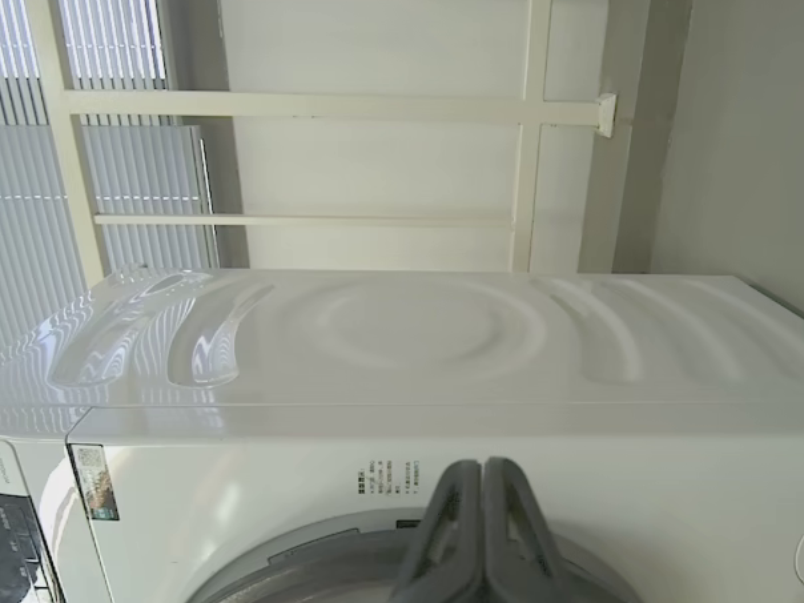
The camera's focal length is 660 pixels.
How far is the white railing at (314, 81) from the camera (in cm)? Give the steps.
Real size ≈ 81.0 cm
Edges: (41, 89), (546, 75)
Size in the image = √((546 − 41)² + (89 − 75)²) = 505 px
Depth = focal length × real size ÷ size in the image = 660 × 81.0 ÷ 505 = 105.9 cm
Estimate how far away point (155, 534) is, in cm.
48.5
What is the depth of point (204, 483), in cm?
47.1
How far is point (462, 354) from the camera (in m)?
0.547
